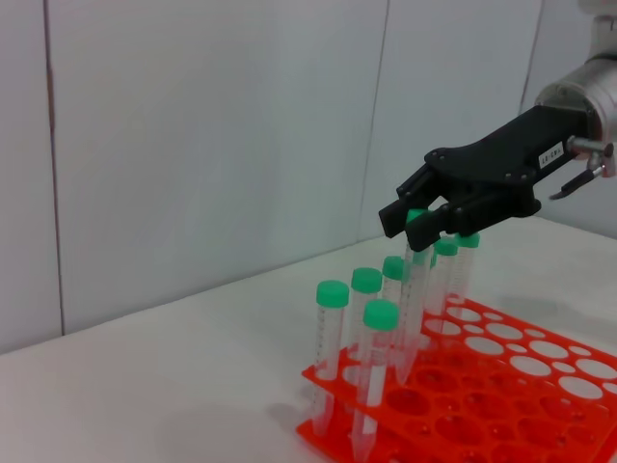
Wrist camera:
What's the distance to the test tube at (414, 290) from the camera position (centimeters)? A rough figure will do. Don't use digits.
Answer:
thirty-nine centimetres
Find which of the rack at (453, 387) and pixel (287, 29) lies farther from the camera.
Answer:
pixel (287, 29)
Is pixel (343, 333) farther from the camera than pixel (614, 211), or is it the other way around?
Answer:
pixel (614, 211)
